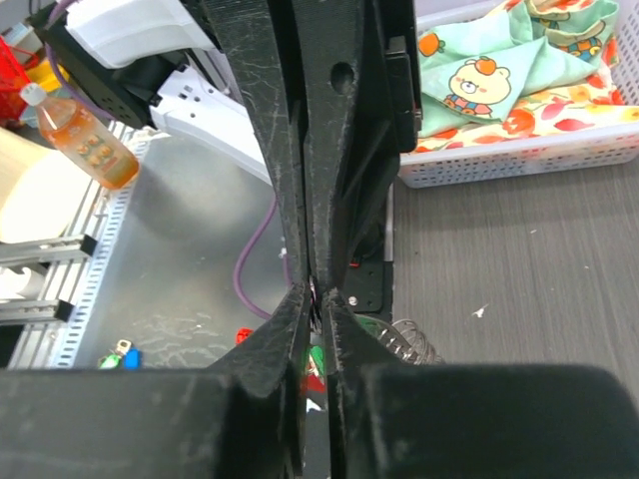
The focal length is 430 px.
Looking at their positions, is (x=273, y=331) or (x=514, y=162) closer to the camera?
(x=273, y=331)

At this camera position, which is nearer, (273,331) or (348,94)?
(273,331)

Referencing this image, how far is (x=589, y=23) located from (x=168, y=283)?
66.6 cm

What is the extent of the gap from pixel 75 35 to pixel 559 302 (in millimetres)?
543

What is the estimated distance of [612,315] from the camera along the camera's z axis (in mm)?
442

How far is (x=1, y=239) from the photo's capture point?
56.33 inches

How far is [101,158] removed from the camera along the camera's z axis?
2.333ft

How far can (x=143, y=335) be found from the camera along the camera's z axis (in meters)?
0.610

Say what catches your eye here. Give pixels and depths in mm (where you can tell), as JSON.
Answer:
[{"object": "bottle", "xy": [81, 135], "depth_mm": 673}, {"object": "red-and-white tag", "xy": [311, 380]}]

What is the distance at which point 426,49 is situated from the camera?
0.582 metres

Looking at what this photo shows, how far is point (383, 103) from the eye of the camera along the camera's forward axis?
0.548 ft

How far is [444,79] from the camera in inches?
21.10

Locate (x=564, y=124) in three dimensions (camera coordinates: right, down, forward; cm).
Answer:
(28.0, -13.2, 48.8)

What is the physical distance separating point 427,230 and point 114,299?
18.79 inches

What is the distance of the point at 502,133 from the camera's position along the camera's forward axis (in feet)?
1.649

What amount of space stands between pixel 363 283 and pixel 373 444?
1.668ft

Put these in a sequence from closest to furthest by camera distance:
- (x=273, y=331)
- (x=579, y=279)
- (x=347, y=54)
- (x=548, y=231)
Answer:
(x=273, y=331) → (x=347, y=54) → (x=579, y=279) → (x=548, y=231)

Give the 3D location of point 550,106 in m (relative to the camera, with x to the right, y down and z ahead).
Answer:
(0.274, -0.158, 0.506)
